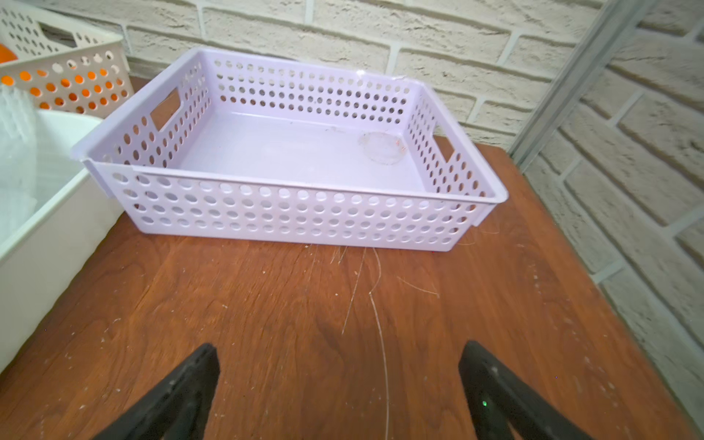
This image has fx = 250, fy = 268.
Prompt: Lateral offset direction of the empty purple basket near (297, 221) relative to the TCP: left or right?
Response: Left

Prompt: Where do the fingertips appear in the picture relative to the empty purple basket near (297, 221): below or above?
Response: Below

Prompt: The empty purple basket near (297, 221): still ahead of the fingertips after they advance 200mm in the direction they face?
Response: No

